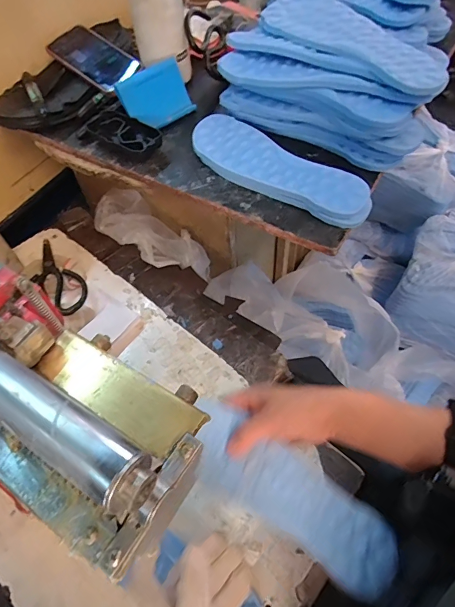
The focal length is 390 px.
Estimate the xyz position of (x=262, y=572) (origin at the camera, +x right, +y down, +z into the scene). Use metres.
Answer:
(0.036, 0.282, 0.417)

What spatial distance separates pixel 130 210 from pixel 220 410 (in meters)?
0.439

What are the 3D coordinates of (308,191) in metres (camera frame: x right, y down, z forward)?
(0.093, -0.129, 0.448)

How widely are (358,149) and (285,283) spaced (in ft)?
1.978

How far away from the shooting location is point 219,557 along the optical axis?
356 mm

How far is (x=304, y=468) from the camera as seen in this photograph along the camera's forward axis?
1.199ft

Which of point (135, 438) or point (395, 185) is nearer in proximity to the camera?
point (135, 438)

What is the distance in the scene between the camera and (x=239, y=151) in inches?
19.72

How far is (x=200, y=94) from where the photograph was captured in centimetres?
63.0

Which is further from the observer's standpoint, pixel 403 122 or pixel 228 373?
pixel 228 373

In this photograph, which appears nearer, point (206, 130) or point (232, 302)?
point (206, 130)

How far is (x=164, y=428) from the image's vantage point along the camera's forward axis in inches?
11.89

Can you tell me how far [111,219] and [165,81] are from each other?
243 millimetres

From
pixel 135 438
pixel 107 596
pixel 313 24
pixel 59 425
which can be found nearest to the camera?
pixel 59 425

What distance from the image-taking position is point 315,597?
406mm

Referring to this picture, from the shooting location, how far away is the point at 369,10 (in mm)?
570

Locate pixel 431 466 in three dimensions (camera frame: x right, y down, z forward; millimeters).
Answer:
(181, 145, 354)

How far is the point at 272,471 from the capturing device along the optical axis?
0.365 metres

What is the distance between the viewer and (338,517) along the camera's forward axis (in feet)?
1.178

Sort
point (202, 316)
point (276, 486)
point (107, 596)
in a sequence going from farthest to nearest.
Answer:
point (202, 316)
point (107, 596)
point (276, 486)

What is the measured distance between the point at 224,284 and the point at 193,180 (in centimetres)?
28.6

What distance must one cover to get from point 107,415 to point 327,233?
0.302 metres

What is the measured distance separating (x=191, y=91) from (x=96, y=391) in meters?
0.523
